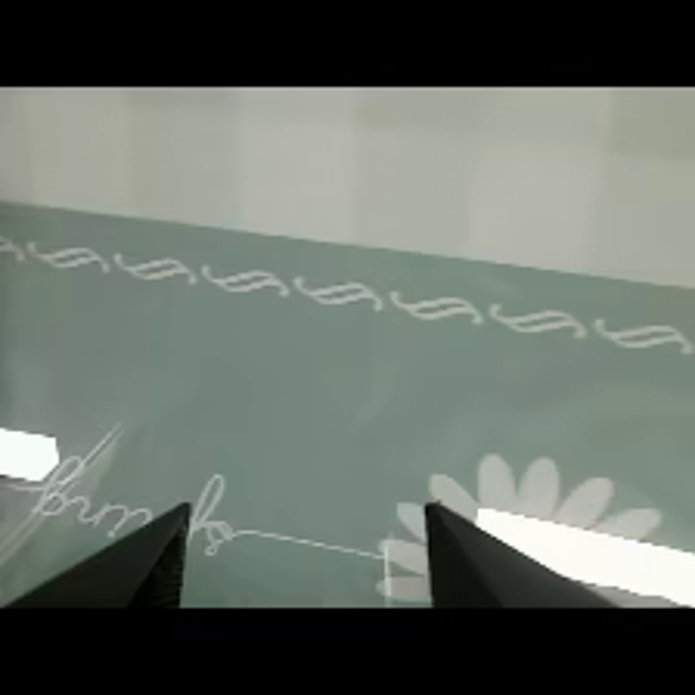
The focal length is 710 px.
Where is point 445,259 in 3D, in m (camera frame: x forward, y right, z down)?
(0.266, 0.054, -0.048)

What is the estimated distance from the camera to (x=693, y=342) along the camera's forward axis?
0.861 ft

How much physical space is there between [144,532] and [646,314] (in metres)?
0.197

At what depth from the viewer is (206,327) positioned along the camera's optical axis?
29.4 cm

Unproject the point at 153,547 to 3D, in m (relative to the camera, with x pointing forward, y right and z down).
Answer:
(0.161, -0.034, 0.037)

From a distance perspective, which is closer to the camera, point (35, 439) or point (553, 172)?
point (553, 172)

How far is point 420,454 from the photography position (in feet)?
0.991

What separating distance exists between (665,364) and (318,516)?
15.6 cm

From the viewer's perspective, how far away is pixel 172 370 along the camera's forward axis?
30.6cm

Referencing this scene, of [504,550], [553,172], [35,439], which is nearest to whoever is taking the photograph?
[504,550]

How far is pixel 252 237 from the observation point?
27.5cm

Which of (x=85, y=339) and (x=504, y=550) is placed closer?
(x=504, y=550)

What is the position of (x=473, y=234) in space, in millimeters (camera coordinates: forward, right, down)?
(260, 63, -56)

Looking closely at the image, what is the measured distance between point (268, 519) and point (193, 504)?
36mm

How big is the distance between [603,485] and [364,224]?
0.476 feet

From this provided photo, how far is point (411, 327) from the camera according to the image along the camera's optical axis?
10.98 inches

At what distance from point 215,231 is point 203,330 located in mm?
42

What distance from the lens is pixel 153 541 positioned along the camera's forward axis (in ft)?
0.540

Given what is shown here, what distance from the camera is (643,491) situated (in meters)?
0.290

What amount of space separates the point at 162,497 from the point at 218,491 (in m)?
0.029

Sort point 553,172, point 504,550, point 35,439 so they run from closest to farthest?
point 504,550 → point 553,172 → point 35,439

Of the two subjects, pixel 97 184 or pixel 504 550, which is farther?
pixel 97 184

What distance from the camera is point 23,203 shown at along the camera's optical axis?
284mm
